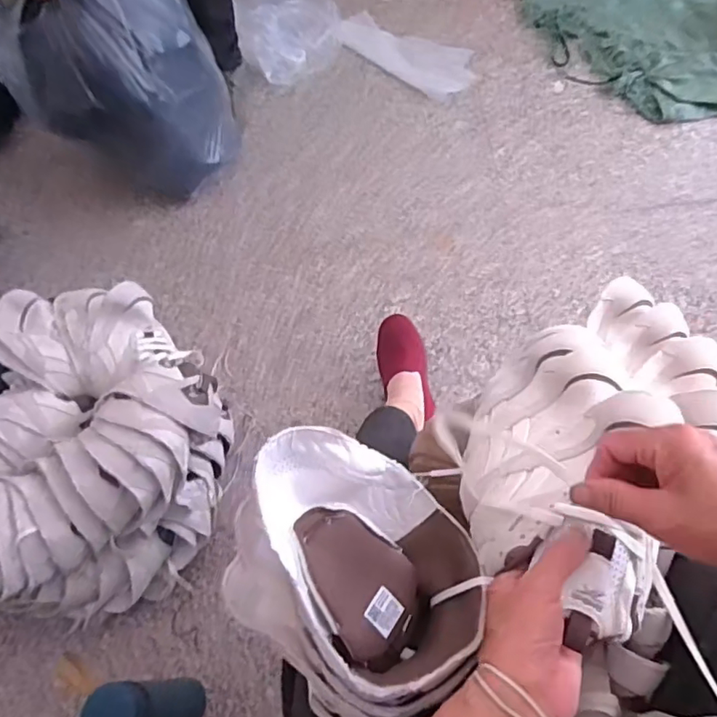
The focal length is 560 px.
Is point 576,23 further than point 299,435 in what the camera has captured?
Yes

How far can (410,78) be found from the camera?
1.383 metres

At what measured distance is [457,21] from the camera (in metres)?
1.469

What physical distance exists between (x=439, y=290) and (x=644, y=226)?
444 millimetres

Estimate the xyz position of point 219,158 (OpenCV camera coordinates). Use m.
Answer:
(-0.289, -0.419, 1.225)

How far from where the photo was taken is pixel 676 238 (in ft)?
3.544

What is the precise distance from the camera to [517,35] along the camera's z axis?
1.417 metres

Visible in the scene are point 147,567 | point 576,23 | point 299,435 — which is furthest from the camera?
point 576,23

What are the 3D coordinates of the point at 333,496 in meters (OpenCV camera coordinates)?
(-0.018, 0.102, 0.408)

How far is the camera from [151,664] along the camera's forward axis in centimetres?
82.3

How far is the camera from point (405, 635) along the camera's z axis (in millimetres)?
414

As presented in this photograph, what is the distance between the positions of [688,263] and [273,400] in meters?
0.836

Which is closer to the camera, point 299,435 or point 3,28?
point 299,435

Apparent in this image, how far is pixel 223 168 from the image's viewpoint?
50.56 inches

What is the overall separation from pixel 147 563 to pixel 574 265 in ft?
2.992

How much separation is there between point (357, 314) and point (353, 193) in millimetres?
319

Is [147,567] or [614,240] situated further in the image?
[614,240]

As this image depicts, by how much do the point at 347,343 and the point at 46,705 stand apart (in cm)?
72.1

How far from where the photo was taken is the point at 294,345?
105.8cm

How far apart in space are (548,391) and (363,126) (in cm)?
103.5

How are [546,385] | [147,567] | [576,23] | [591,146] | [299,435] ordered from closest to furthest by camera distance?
[299,435] < [546,385] < [147,567] < [591,146] < [576,23]

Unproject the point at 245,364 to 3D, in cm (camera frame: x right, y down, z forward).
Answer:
(-20.7, 1.3, 105.2)

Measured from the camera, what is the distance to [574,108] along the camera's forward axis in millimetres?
1287
